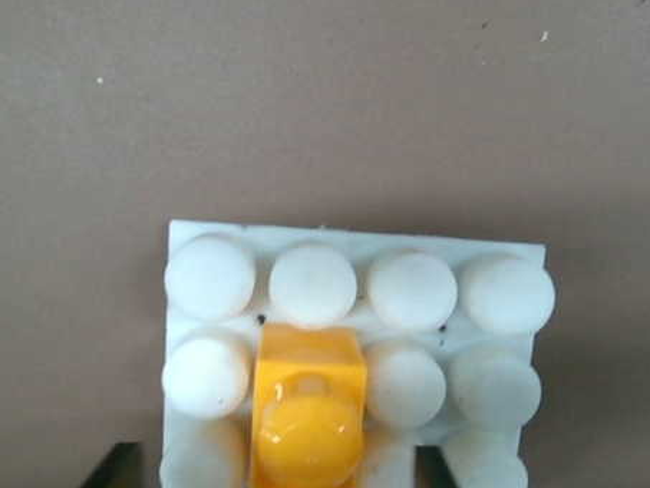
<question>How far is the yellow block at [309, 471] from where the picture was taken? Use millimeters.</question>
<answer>I'd say 144 millimeters.</answer>
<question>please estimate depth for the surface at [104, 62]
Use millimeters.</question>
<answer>Its depth is about 178 millimeters.</answer>
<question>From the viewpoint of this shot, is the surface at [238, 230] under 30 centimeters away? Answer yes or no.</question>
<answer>Yes.</answer>
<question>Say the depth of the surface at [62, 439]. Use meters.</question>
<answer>Estimated at 0.195 meters.</answer>
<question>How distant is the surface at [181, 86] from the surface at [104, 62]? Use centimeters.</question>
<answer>I'd say 2.6 centimeters.</answer>
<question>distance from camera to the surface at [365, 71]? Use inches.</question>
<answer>That's 7.2 inches.</answer>
